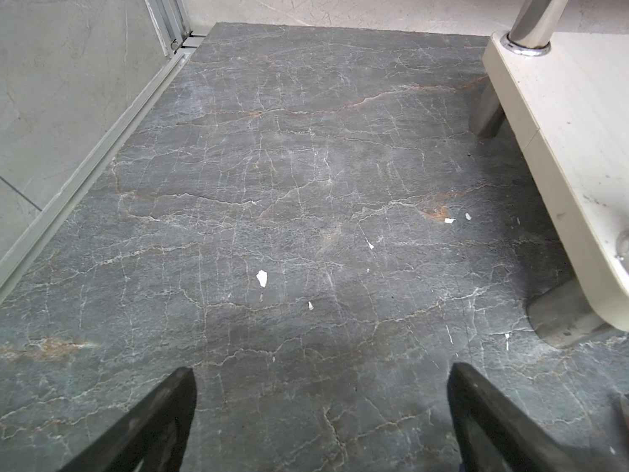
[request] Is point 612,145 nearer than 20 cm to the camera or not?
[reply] Yep.
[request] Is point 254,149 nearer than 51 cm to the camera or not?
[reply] Yep.
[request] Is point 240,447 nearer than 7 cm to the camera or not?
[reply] Nope.
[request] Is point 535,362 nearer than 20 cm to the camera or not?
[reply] Yep.
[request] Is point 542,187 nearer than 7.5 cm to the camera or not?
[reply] Nope.
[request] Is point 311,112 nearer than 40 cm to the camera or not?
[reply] Yep.
